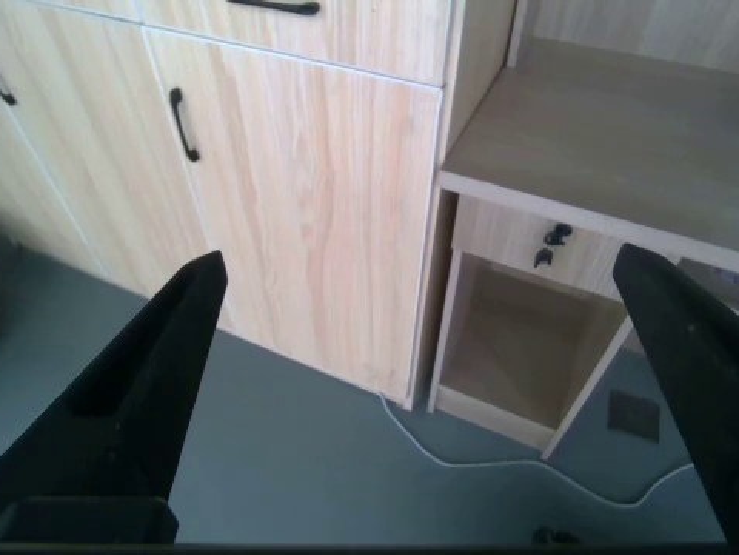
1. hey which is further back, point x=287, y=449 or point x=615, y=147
Point x=287, y=449
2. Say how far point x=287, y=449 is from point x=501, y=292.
56.9 cm
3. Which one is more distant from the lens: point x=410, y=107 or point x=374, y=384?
Point x=374, y=384
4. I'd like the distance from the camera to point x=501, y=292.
113.0 cm
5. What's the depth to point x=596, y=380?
78.7 cm
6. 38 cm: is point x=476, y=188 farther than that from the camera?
Yes
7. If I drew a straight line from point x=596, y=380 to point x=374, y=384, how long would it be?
41.3 cm
